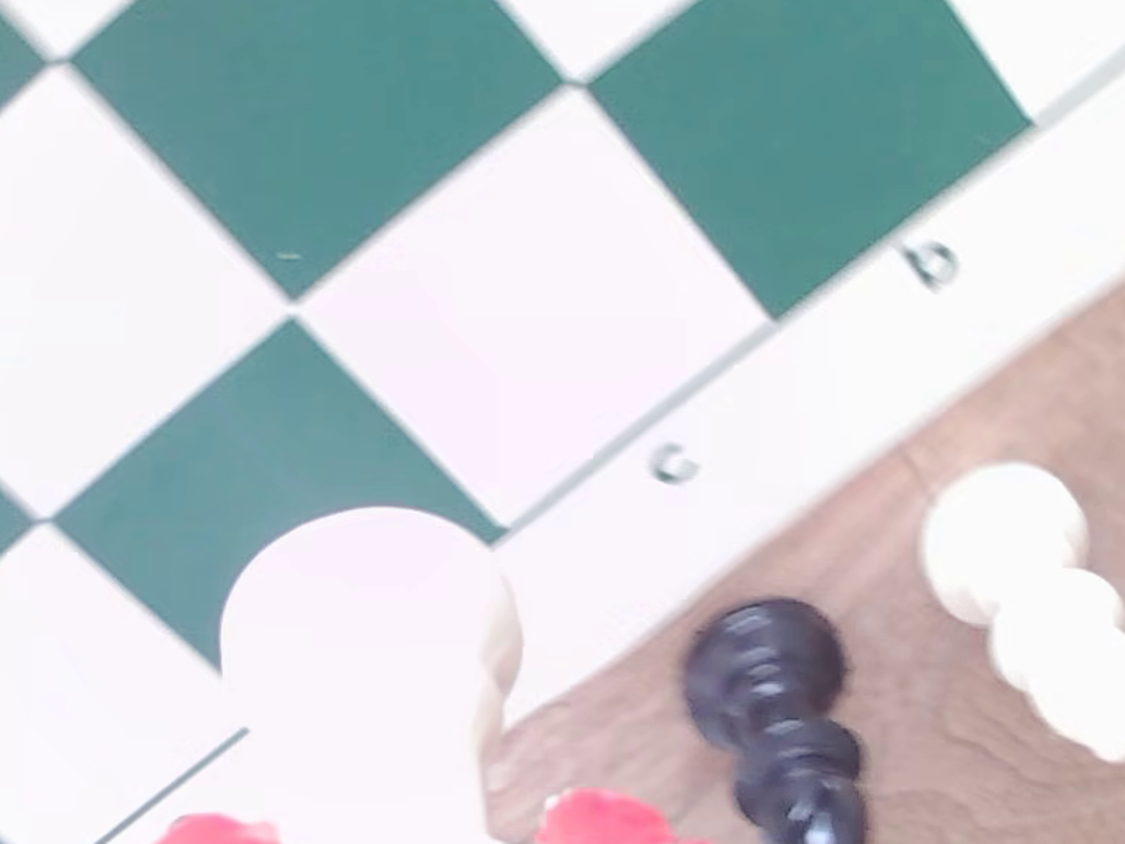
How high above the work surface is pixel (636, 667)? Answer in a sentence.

Its height is 0.000 metres.

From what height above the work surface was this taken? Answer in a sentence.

It's 0.176 metres up.

